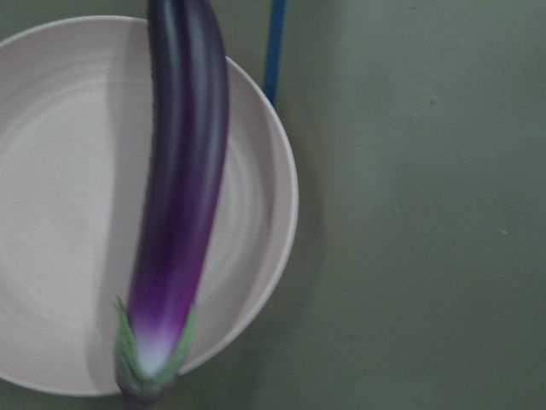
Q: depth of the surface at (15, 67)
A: 23.9 cm
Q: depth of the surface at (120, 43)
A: 24.9 cm
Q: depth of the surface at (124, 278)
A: 25.1 cm
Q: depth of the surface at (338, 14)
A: 28.1 cm
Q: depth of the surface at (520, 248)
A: 28.3 cm
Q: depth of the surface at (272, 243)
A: 24.6 cm
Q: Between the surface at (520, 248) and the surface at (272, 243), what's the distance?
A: 18.1 cm
